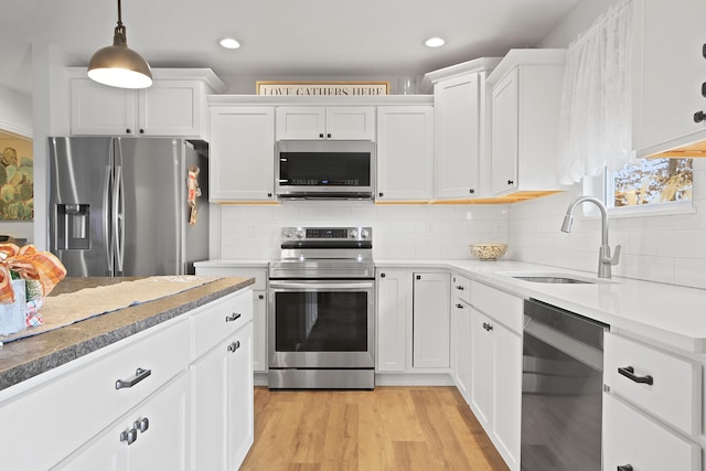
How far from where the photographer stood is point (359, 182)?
3.28 meters

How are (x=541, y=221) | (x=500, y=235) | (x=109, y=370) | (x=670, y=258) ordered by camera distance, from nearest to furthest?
(x=109, y=370)
(x=670, y=258)
(x=541, y=221)
(x=500, y=235)

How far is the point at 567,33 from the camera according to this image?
2.61 m

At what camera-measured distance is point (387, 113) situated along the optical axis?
330 cm

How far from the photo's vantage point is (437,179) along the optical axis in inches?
129

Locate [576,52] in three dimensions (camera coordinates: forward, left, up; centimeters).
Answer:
(227, -125, 103)

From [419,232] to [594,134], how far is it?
1762 millimetres

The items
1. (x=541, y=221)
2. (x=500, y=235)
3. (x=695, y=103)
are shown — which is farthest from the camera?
(x=500, y=235)

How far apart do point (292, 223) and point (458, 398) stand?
1.95m

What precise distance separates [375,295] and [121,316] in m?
2.17

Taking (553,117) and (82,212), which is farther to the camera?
(82,212)

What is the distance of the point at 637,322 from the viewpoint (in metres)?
0.97

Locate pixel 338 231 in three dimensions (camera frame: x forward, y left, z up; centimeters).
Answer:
(354, 13, 4)

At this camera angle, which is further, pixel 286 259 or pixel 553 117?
pixel 286 259

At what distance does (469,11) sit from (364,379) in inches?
104

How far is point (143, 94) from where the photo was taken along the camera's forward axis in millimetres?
3215

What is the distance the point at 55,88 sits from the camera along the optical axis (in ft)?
10.4

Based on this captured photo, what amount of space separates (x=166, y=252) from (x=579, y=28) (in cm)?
314

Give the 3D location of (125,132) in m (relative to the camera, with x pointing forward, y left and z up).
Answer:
(3.24, 1.82, 0.82)

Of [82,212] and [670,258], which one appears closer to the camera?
[670,258]

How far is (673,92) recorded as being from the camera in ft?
3.92

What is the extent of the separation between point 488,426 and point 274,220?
2.35 metres

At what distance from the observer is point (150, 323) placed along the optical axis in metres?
1.05
